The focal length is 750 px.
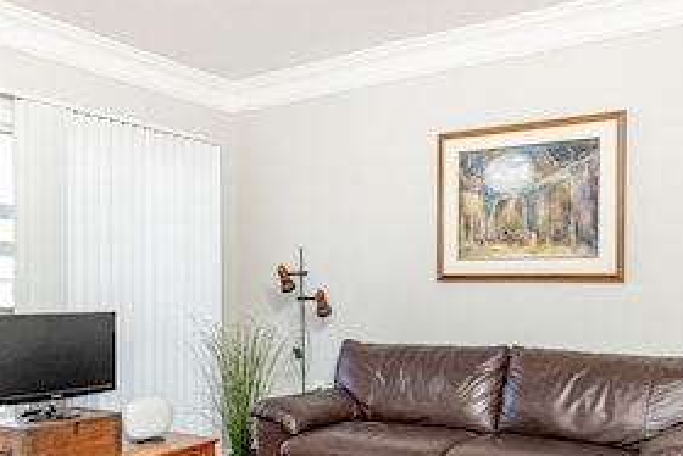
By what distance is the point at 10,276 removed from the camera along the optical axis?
3.74 meters

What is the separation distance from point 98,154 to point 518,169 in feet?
7.44

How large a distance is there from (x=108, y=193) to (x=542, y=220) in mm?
2354

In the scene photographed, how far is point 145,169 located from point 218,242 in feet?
2.39

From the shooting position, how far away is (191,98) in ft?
15.8

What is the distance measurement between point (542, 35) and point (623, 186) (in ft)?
2.93

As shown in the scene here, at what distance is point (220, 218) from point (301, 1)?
1.71 metres

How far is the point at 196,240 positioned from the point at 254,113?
0.98 m

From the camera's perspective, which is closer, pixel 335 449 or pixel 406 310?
pixel 335 449

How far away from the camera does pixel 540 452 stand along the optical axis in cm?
311

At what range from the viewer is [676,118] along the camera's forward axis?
3.58 m

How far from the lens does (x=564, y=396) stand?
3.46 meters

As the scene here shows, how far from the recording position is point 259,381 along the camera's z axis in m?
4.71

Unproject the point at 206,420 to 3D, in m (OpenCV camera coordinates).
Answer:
(-0.86, 1.22, 4.63)

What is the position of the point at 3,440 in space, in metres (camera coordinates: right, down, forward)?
(-1.39, 0.87, 2.99)

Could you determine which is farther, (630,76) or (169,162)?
(169,162)

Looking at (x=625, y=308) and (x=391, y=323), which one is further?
(x=391, y=323)

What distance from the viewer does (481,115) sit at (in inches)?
163

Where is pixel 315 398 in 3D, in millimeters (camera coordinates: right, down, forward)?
(-138, 912, 3909)

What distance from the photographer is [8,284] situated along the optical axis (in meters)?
3.74

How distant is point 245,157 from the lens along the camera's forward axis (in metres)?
5.10
